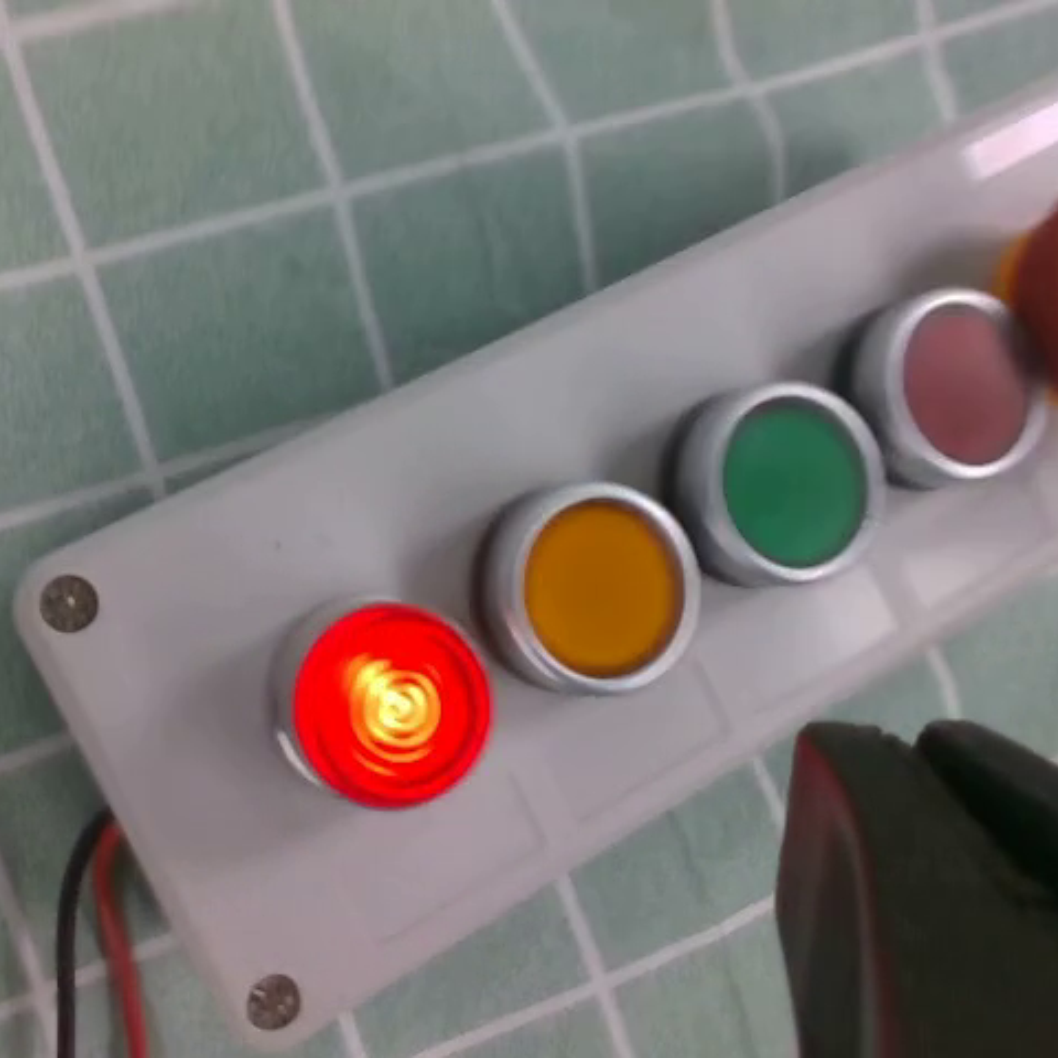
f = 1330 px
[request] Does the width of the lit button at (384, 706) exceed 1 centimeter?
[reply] Yes
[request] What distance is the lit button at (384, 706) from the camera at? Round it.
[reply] Approx. 16 centimeters
